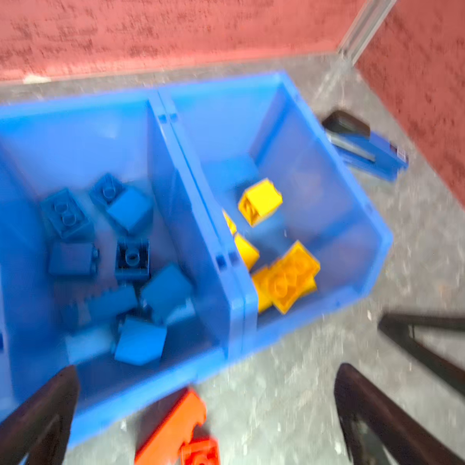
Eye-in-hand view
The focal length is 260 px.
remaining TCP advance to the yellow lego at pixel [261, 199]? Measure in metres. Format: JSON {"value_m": 0.234}
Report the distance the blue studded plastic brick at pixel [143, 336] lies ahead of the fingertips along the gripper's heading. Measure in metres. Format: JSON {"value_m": 0.104}
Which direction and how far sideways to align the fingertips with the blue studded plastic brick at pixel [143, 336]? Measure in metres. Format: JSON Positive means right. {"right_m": -0.056}
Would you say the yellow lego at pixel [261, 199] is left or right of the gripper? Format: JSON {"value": "right"}
